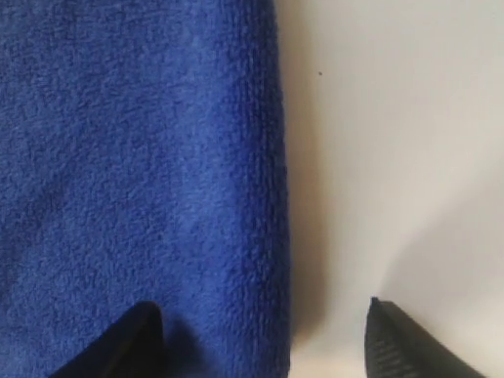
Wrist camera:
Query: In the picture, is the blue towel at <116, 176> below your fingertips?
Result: No.
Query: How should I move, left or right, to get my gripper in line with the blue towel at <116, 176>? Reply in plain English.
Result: Measured against the claw, the blue towel at <116, 176> lies left.
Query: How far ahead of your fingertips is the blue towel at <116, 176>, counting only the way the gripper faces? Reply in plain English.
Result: Measured along the approach axis, the fingertips are short of the blue towel at <116, 176> by 1.4 centimeters.
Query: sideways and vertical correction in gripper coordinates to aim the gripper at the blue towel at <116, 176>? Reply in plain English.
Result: The in-plane displacement from the gripper axis to the blue towel at <116, 176> amounts to 3.7 centimeters left and 3.7 centimeters up.
